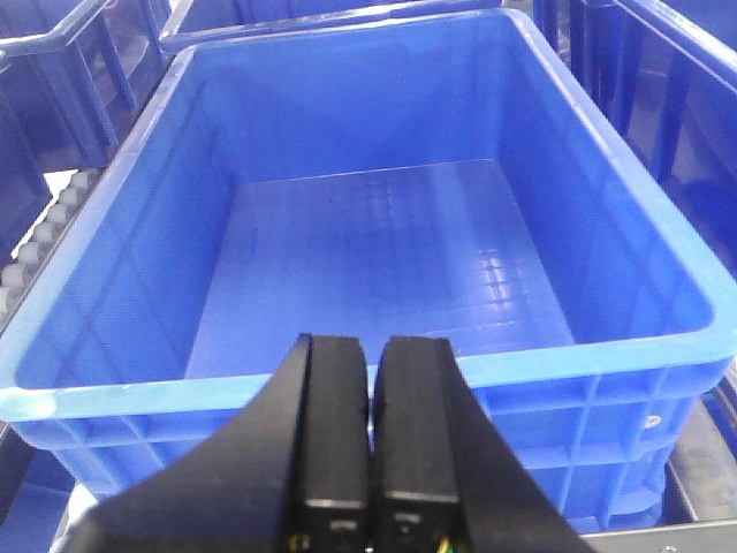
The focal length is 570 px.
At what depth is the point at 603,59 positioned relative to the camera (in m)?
0.598

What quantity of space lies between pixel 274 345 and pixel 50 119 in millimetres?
444

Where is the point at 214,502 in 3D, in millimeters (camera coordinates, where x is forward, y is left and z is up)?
(68, 17, -30)

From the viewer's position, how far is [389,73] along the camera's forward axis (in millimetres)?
569

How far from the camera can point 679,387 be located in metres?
0.229

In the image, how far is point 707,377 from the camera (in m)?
0.227

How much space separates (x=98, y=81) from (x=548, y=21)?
576 millimetres

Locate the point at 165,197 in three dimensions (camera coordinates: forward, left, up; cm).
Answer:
(44.1, 14.7, 4.2)

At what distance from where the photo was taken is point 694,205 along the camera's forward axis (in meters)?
0.481

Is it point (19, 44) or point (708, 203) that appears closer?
point (708, 203)

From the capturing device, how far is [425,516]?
0.254ft

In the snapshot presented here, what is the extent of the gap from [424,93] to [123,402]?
44.5 cm

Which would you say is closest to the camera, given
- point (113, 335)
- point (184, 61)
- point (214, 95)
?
point (113, 335)

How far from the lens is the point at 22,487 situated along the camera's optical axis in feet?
1.371

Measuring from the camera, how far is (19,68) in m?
0.647

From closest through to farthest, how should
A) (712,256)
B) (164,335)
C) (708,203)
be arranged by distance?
1. (712,256)
2. (164,335)
3. (708,203)

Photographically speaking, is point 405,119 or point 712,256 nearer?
point 712,256

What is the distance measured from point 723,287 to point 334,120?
429 millimetres

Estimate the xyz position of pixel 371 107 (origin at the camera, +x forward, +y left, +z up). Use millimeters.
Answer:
(590, -17, 149)

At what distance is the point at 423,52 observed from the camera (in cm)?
55.8

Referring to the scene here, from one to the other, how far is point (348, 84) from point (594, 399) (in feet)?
1.399

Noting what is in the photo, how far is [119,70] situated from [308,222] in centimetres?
40.2

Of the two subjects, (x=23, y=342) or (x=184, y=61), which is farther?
(x=184, y=61)
